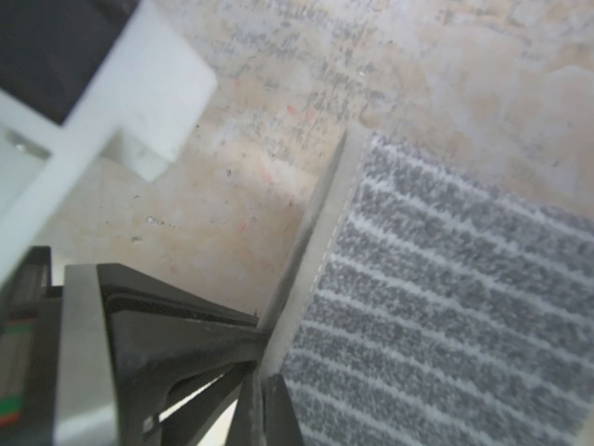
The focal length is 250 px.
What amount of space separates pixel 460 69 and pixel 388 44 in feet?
0.129

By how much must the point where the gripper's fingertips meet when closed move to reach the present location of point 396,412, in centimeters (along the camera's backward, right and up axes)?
(-0.1, 4.5, -1.2)

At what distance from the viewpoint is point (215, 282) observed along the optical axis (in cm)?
13.4

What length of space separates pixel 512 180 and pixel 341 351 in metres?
0.121

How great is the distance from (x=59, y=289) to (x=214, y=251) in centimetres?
7.3

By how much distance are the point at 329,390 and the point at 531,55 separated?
0.182 metres

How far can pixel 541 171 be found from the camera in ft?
0.455

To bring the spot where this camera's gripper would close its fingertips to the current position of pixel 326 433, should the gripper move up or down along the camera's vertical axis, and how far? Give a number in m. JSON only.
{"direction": "down", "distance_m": 0.020}

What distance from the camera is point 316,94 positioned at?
14.1cm

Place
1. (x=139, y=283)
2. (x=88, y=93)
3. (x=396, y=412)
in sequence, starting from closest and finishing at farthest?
(x=88, y=93) → (x=139, y=283) → (x=396, y=412)

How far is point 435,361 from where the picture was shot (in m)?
0.092

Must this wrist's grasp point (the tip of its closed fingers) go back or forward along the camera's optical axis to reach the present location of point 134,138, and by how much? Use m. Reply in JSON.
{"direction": "back", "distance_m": 0.042}

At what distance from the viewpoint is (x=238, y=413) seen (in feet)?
0.227

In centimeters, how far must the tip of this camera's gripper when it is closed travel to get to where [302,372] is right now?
1.1

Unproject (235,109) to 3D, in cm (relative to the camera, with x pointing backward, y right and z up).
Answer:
(-14.1, -3.6, 6.0)

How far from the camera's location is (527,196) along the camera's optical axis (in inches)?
5.42

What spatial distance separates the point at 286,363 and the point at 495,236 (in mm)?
83

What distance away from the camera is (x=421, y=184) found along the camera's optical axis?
93mm

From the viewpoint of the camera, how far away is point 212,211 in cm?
13.7

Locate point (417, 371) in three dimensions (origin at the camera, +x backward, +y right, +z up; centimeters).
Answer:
(-9.3, 4.2, -5.0)

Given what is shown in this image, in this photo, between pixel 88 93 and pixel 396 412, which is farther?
pixel 396 412

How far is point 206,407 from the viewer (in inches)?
3.61

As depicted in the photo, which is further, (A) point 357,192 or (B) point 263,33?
(B) point 263,33

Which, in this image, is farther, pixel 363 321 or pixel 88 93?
pixel 363 321

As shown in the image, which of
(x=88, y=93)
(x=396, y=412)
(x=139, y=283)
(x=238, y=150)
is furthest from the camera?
(x=238, y=150)

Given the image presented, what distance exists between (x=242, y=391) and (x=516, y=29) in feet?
0.670

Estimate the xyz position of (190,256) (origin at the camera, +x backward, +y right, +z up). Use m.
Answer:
(-0.135, -0.061, -0.018)
